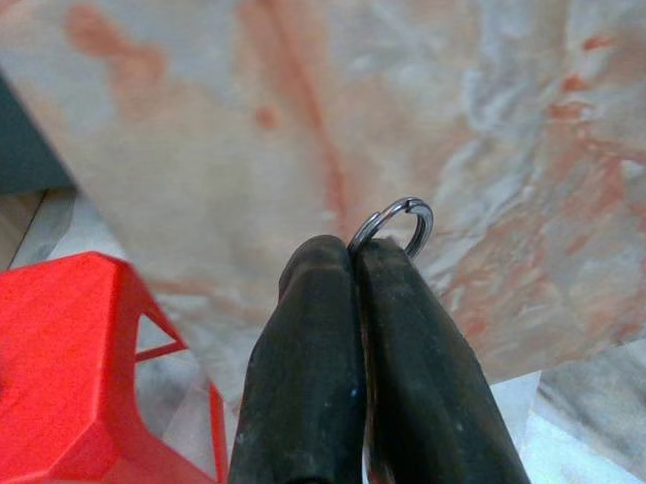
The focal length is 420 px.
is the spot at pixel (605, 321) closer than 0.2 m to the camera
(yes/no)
No
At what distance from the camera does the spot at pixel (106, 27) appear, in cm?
Approx. 17.1 cm
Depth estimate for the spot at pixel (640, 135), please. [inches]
Approx. 12.0 in
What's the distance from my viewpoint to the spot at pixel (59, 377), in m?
Approx. 0.416 m
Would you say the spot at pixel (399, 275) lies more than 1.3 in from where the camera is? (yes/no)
Yes
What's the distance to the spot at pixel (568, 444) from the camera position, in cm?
Approx. 74.6 cm
